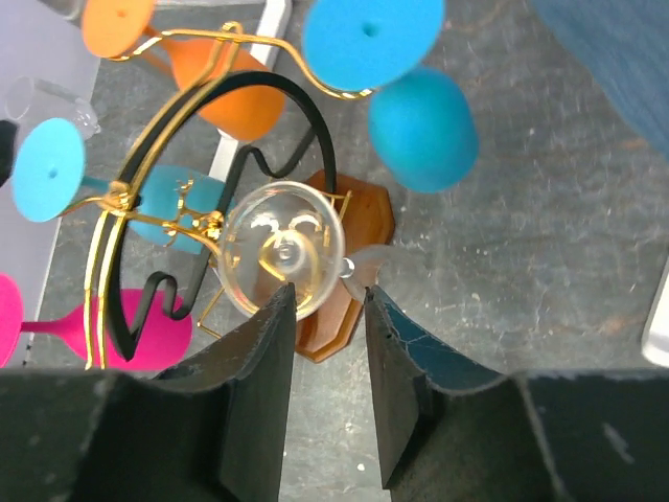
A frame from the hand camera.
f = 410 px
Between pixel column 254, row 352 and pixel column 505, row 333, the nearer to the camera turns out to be pixel column 254, row 352.
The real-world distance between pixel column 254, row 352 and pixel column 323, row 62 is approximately 0.18 m.
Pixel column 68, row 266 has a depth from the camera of 0.70 m.
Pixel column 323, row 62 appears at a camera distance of 0.21 m.
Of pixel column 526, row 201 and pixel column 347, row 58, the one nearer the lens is pixel column 347, row 58.
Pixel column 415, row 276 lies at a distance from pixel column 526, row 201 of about 0.14 m.
